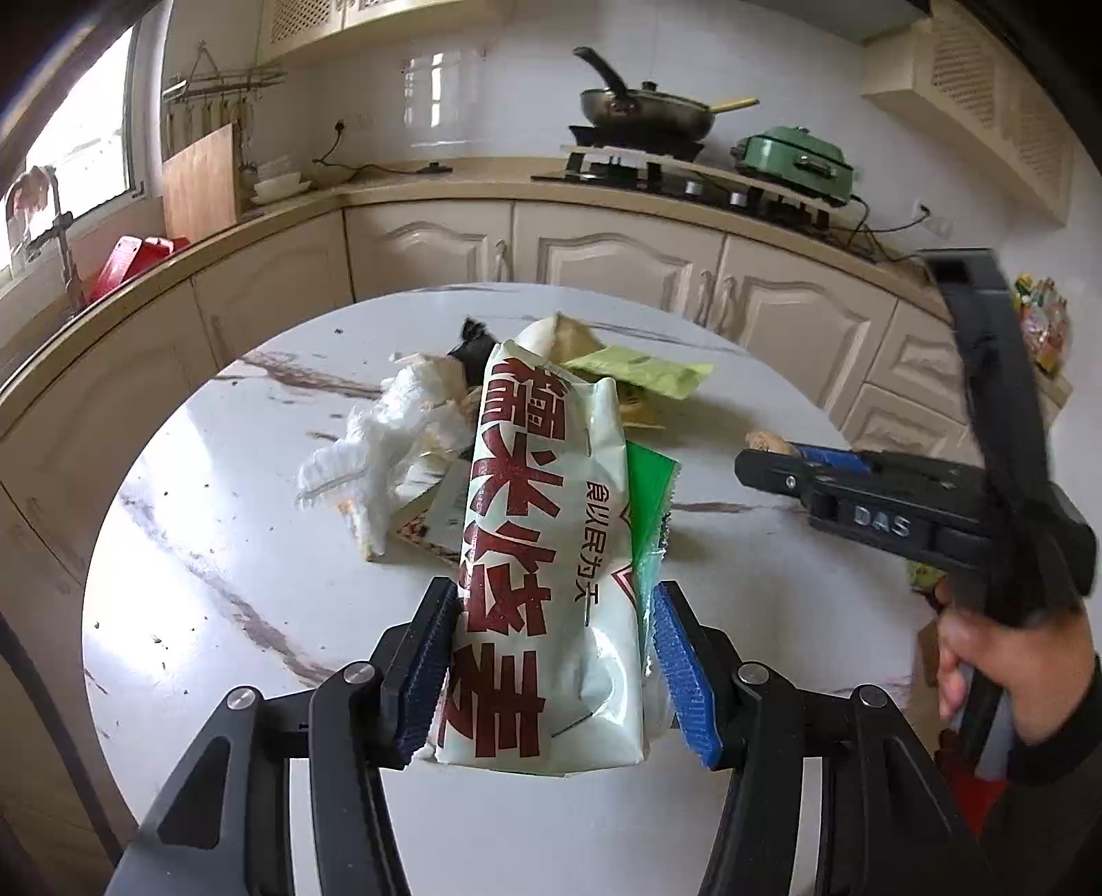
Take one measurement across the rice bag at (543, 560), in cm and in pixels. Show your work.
Real size ≈ 5.0 cm
Edges: (462, 550), (631, 572)
Size in pixels = √((631 - 462)² + (572 - 550)²) = 170 px
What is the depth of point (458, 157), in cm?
105.2
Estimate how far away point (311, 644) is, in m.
0.155
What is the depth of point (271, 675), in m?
0.141
